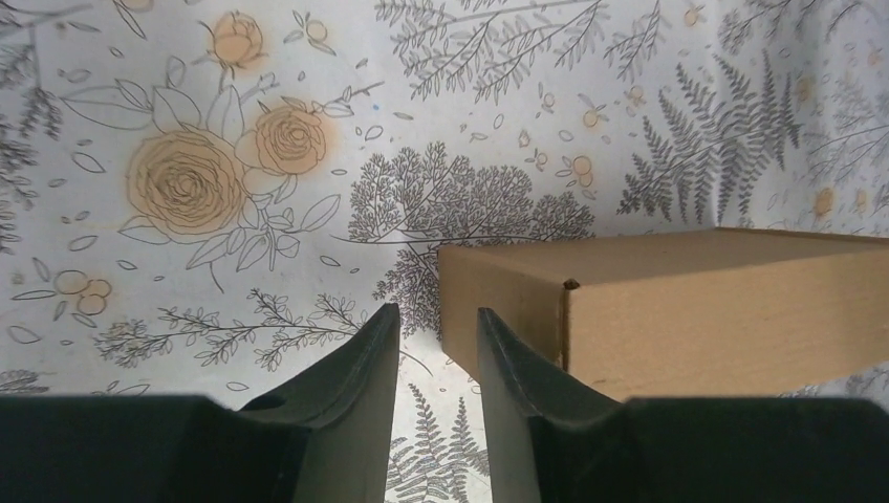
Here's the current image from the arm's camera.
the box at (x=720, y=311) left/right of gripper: Right.
